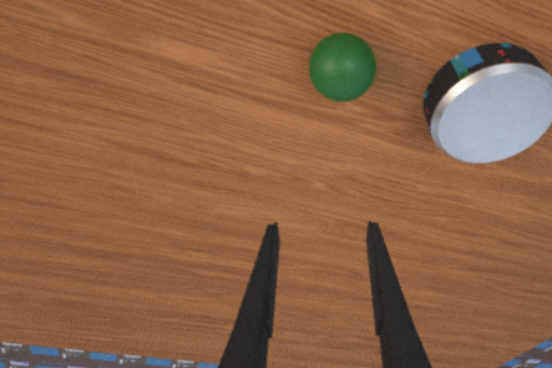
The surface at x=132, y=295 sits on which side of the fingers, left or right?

left

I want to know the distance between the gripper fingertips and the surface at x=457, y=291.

16.7 inches

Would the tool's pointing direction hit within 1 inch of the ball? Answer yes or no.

yes

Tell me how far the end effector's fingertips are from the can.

6.6 inches

